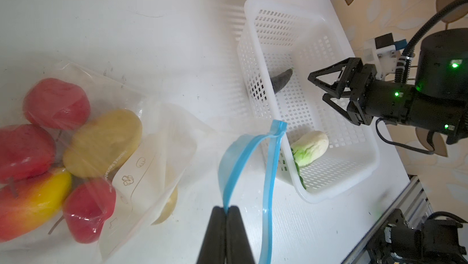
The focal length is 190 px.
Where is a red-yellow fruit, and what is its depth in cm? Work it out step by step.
Pixel: (20, 204)
Opposite edges: (10, 184), (31, 230)
Apparent size = sqrt((31 - 10)^2 + (230 - 184)^2) = 51 px
Real size ≈ 4.6 cm
Distance = focal length * real size / apparent size = 190 * 4.6 / 51 = 17.1 cm
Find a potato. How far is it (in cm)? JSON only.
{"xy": [104, 141], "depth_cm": 23.1}
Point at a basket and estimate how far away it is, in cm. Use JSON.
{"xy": [338, 189], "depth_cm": 31.1}
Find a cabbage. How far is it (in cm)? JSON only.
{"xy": [310, 148], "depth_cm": 37.8}
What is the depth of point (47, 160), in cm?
19.8
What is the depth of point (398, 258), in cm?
46.2
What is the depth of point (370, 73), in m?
0.30
